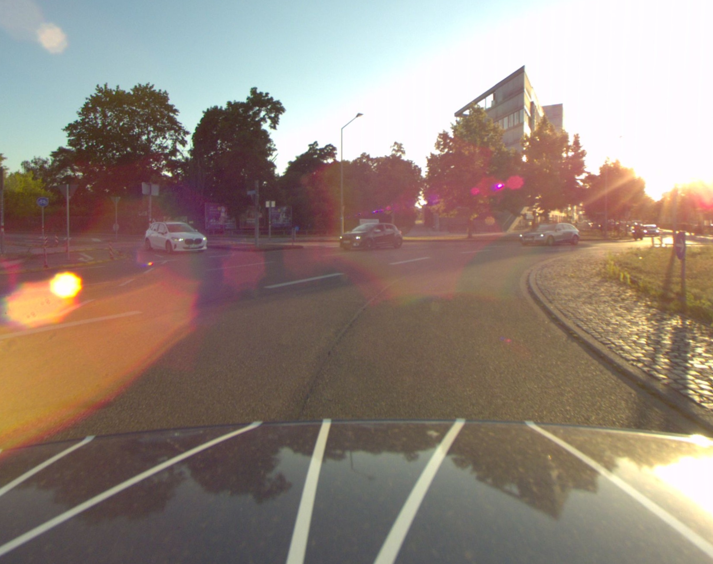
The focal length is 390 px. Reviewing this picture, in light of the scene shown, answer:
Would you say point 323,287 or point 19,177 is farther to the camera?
point 19,177

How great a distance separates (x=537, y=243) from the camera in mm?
26427

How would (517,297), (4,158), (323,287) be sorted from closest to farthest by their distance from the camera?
(517,297) → (323,287) → (4,158)

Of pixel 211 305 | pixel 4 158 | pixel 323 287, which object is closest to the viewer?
pixel 211 305

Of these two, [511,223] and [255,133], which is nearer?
[255,133]

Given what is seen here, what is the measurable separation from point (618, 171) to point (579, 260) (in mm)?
56254

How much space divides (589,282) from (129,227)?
149 ft

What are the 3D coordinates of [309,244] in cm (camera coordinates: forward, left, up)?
(2757, 341, 266)

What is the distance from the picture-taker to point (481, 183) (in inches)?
1436

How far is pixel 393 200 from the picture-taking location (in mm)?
35578

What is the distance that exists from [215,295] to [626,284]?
30.2 ft

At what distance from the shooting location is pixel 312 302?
8.17 m

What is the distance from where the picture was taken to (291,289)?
949cm

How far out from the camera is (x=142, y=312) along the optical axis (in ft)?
23.9

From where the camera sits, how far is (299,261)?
630 inches

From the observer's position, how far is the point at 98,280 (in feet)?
36.9

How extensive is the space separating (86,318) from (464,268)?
417 inches

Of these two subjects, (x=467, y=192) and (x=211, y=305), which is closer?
(x=211, y=305)

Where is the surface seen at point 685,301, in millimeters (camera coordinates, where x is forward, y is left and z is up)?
(6852, -5221, -264)

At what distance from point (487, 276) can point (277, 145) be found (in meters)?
54.3

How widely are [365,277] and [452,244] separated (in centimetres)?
1705

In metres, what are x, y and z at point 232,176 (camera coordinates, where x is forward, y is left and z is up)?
(41.98, 13.99, 11.72)

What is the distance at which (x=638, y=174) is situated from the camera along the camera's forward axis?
197 ft
